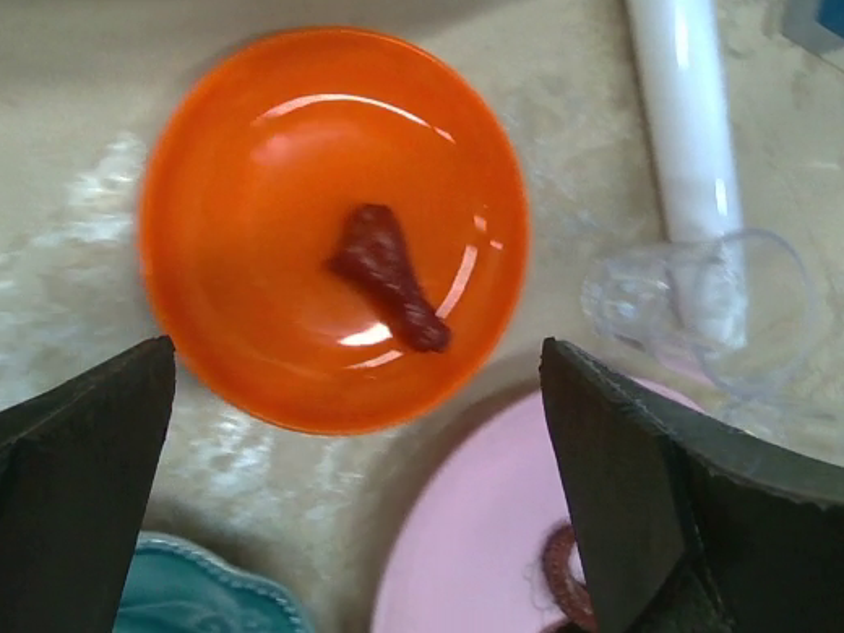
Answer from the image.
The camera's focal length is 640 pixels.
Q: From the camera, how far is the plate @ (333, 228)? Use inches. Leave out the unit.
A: 9.6
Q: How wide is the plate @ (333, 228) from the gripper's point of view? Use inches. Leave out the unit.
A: 5.9
